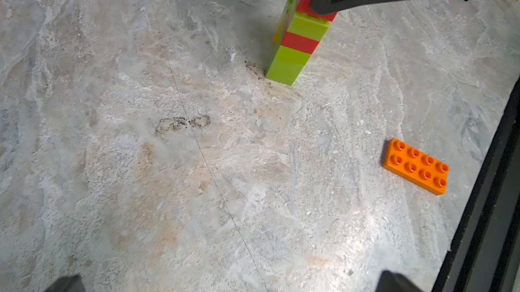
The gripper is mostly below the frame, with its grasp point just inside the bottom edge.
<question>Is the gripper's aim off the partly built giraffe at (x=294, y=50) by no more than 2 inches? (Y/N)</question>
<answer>N</answer>
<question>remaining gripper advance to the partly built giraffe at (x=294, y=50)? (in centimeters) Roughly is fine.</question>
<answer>23 centimeters</answer>
